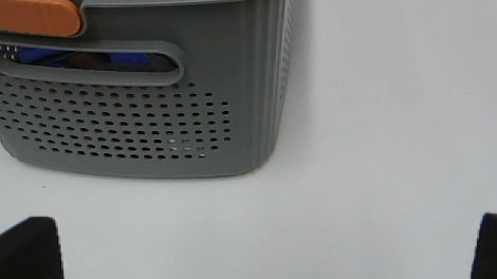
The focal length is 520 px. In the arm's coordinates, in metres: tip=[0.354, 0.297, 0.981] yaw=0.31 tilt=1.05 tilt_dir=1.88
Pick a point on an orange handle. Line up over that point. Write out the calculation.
Orange handle: at (1, 6)
Spot straight below the gripper: below the image
Offset right in the image ≈ -0.141 m
Offset up in the image ≈ 0.171 m
Image right, in the arm's axes = (cos(yaw), sin(yaw)) = (cos(0.31), sin(0.31)) = (0.952, 0.305)
Image up, in the arm's axes = (-sin(yaw), cos(yaw)) = (-0.305, 0.952)
Move = offset right * image right + offset up * image up = -0.141 * (0.952, 0.305) + 0.171 * (-0.305, 0.952) = (-0.186, 0.120) m
New position = tip + move = (0.354, 0.297) + (-0.186, 0.120) = (0.168, 0.417) m
Length of the move = sqrt((-0.186)^2 + 0.120^2) = 0.221 m
Lined up before the move (within 0.02 m)? 0.221 >= 0.02, so no
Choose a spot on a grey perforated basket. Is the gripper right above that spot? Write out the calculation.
Grey perforated basket: at (144, 117)
Spot straight below the gripper: below the image
Offset right in the image ≈ -0.082 m
Offset up in the image ≈ 0.176 m
Image right, in the arm's axes = (cos(yaw), sin(yaw)) = (cos(0.31), sin(0.31)) = (0.952, 0.305)
Image up, in the arm's axes = (-sin(yaw), cos(yaw)) = (-0.305, 0.952)
Move = offset right * image right + offset up * image up = -0.082 * (0.952, 0.305) + 0.176 * (-0.305, 0.952) = (-0.132, 0.143) m
New position = tip + move = (0.354, 0.297) + (-0.132, 0.143) = (0.222, 0.440) m
Length of the move = sqrt((-0.132)^2 + 0.143^2) = 0.195 m
Lined up (within 0.02 m)? 0.195 >= 0.02, so no
